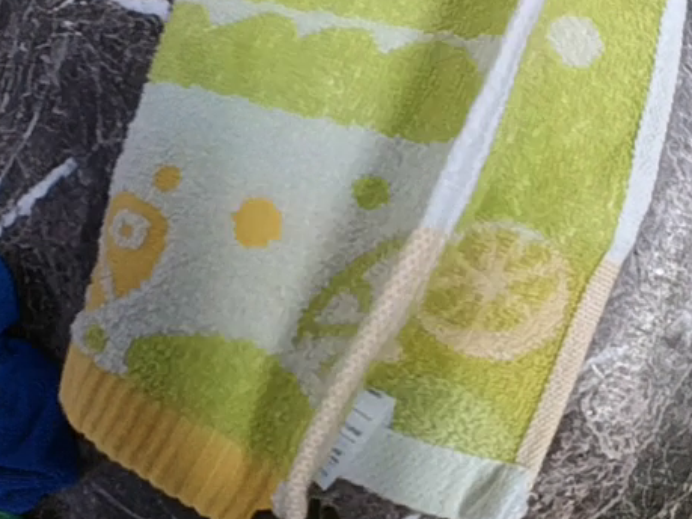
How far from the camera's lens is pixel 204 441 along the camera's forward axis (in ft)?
0.355

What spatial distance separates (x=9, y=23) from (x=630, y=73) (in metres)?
0.194

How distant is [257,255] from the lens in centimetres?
11.5

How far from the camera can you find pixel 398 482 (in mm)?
118

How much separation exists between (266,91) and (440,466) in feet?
0.324

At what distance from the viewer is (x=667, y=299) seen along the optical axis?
0.114 m

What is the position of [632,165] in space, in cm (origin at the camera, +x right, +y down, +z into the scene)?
(6.7, -2.1, 10.7)

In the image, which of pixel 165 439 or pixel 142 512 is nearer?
pixel 165 439

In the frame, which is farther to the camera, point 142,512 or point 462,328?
point 142,512

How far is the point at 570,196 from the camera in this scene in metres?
0.110

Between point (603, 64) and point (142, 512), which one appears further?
point (142, 512)

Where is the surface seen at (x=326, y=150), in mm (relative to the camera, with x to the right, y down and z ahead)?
(-4, -24, 114)

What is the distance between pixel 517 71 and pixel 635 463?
0.348 feet

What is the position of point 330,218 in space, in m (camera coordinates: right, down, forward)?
(-0.003, -0.009, 0.113)

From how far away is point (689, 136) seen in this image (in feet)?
0.354

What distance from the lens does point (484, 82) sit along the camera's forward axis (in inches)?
3.96

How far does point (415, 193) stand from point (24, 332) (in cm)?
14.2

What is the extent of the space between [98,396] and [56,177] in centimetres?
7.6

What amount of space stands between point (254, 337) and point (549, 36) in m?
0.095

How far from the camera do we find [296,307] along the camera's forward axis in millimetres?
111

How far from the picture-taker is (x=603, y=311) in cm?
11.8
